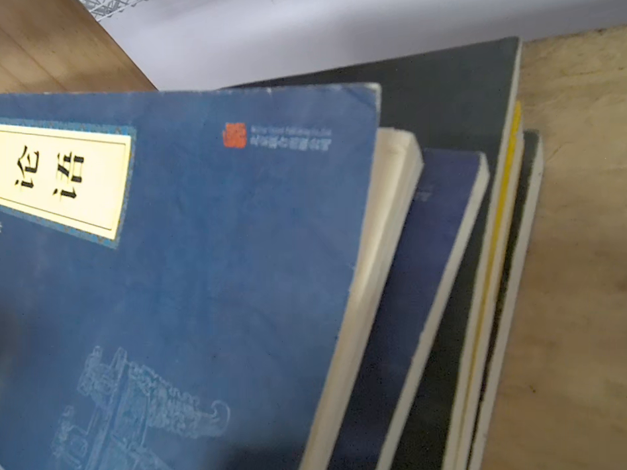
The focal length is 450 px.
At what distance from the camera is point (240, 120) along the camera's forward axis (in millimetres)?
106

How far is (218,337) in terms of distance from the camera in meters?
0.097

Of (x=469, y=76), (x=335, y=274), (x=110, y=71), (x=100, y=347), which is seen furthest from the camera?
(x=110, y=71)

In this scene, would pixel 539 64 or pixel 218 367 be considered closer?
pixel 218 367

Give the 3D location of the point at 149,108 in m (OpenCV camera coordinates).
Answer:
(-0.047, -0.034, 0.124)

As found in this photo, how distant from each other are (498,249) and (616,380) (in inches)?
1.79

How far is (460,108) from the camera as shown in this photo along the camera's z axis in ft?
0.440

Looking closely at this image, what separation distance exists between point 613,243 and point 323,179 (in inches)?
4.06

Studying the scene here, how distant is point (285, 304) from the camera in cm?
9.2

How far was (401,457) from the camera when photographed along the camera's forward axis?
102 mm

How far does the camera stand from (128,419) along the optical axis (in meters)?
0.103

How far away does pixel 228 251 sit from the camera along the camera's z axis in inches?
4.01

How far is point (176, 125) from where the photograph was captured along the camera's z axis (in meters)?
0.118

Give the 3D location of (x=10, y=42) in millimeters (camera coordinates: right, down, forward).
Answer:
(-147, -87, 200)

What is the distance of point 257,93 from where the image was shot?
0.105 m

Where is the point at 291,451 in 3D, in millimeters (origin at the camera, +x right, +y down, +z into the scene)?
(-4, 39, 82)

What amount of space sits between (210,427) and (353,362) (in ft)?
0.109

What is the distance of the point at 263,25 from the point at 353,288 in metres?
0.416

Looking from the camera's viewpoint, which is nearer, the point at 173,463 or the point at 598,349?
the point at 173,463

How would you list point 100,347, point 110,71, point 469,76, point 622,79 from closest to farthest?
1. point 100,347
2. point 469,76
3. point 622,79
4. point 110,71

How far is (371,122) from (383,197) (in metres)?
0.014

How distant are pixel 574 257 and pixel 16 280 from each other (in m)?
0.187
